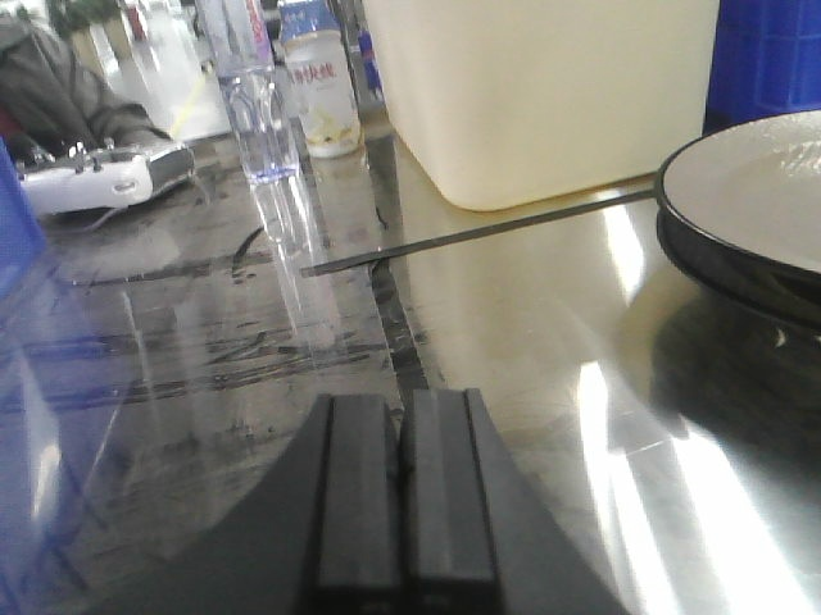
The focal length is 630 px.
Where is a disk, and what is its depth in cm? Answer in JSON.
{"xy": [757, 192], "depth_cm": 35.2}
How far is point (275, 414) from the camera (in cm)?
33.8
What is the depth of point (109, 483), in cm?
31.2
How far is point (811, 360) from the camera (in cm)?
30.6
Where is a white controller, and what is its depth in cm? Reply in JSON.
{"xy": [104, 173], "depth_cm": 60.8}
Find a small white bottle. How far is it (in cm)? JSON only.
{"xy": [318, 90], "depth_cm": 67.1}
